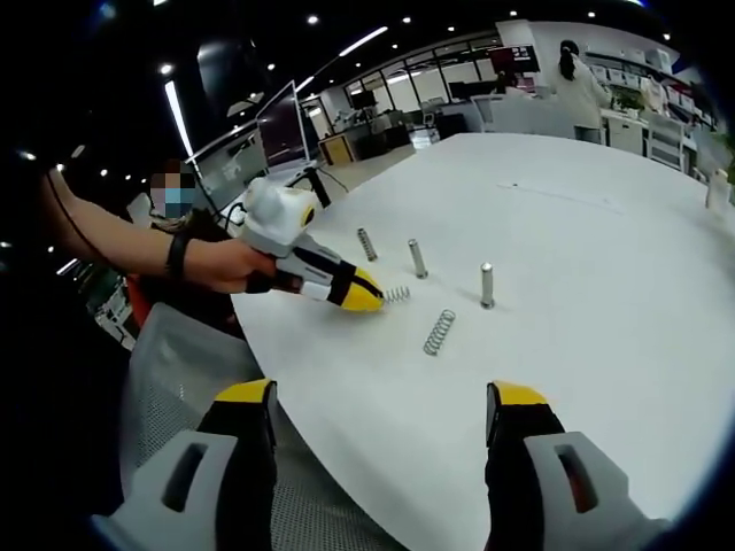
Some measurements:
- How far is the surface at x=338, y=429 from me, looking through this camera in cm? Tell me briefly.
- That's 20.8 cm.
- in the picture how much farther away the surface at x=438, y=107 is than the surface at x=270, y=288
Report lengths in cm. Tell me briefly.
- by 372.6 cm
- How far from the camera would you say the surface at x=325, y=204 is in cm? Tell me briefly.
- Somewhere near 83.8 cm.
